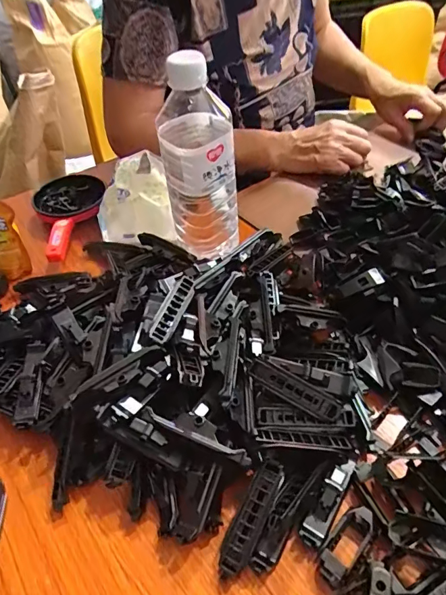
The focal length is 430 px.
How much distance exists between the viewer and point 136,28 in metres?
0.518

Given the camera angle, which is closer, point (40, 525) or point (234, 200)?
point (40, 525)

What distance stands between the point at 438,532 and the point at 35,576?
0.868 ft

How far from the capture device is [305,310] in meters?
0.394

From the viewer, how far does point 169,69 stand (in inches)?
13.20

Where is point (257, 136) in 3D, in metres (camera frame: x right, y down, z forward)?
(0.047, -0.218, 0.580)

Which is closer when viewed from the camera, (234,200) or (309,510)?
(309,510)

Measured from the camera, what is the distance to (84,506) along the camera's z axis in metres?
0.313

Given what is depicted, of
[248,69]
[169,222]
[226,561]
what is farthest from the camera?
[248,69]

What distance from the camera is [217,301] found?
388mm

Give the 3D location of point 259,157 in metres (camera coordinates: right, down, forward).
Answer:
(0.050, -0.190, 0.583)

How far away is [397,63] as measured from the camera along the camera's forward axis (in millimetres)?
1322

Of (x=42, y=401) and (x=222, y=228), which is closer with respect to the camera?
(x=42, y=401)

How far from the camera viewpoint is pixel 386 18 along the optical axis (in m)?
1.172

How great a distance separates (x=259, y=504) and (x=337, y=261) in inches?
9.82

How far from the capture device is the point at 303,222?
52.9cm

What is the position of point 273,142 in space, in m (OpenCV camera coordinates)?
(0.069, -0.212, 0.584)

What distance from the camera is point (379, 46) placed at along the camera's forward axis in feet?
4.044

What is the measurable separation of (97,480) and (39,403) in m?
0.082

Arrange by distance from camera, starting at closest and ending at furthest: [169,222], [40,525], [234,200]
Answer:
[40,525]
[234,200]
[169,222]

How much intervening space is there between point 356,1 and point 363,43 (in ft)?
0.455

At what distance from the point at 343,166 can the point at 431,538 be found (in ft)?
1.454

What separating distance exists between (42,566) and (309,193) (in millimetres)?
474
